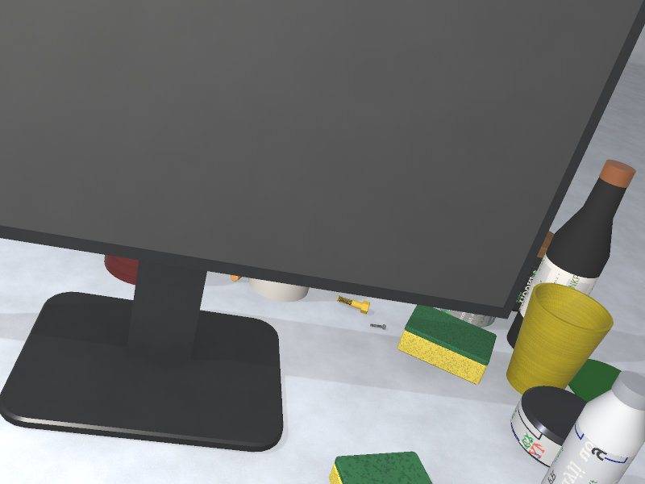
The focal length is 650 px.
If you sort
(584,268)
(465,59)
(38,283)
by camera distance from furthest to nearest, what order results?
1. (584,268)
2. (38,283)
3. (465,59)

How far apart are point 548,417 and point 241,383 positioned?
0.917 ft

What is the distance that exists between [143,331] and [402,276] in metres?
0.225

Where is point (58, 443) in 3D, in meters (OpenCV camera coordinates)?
(-0.194, 0.148, 0.478)

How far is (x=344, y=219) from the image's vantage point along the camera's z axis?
511 mm

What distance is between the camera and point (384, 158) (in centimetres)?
48.9

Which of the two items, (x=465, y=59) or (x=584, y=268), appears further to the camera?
(x=584, y=268)

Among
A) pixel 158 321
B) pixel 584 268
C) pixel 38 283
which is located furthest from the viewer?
pixel 584 268

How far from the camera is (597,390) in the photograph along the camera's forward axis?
2.315 ft

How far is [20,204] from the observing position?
480 mm

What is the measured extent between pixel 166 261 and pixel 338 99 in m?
0.186

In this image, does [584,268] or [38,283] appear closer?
[38,283]

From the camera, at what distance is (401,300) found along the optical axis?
55.5 cm

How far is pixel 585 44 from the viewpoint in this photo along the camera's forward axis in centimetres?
46.0

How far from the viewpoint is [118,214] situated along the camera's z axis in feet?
1.612

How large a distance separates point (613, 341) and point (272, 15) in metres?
0.620

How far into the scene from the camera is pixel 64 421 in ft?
1.589

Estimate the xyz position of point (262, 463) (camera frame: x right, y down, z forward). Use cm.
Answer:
(-4.7, 17.3, 50.9)

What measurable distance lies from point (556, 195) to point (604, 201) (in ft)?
0.561

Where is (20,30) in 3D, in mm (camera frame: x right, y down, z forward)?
(-195, -137, 421)

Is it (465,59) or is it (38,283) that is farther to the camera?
(38,283)

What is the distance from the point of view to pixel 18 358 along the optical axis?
0.529 meters

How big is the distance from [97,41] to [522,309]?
1.727ft
